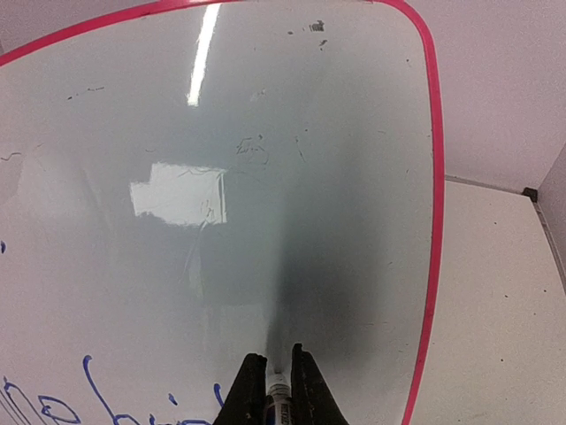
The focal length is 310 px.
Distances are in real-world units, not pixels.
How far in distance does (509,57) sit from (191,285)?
460mm

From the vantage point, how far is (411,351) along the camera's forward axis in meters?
0.144

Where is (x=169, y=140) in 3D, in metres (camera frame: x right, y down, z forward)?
(-0.043, -0.029, 0.115)

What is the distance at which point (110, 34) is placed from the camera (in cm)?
10.4

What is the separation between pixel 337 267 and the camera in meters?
0.131

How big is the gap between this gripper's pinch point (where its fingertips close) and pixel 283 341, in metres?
0.045

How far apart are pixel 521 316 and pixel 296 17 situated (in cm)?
38.3

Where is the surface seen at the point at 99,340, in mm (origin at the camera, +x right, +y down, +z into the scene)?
(-94, 68, 134)

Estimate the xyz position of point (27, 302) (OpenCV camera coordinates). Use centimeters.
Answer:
(-14.2, 5.1, 12.9)

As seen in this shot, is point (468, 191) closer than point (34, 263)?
No

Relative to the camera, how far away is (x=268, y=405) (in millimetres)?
71

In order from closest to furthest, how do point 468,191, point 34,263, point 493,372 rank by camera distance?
point 34,263, point 493,372, point 468,191

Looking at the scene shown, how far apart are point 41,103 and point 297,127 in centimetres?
12.2

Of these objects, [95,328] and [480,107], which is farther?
[480,107]

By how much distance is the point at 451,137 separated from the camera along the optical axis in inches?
16.14

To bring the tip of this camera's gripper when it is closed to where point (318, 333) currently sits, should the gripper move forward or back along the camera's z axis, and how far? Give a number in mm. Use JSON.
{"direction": "forward", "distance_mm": 44}

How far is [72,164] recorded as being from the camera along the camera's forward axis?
0.378ft

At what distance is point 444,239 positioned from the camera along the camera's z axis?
35.2cm

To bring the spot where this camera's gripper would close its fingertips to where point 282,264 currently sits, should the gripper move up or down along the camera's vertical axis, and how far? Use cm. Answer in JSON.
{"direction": "up", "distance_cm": 2.9}

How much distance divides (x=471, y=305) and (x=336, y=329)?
246 mm

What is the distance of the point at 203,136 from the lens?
0.381ft

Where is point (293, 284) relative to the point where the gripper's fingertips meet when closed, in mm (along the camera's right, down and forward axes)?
(5, -20, 38)

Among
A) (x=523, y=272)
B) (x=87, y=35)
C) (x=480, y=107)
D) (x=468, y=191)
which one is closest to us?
(x=87, y=35)

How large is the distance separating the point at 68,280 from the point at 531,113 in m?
0.564

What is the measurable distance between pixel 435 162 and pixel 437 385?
231 millimetres

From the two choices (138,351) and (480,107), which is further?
(480,107)

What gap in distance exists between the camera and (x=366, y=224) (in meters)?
0.128
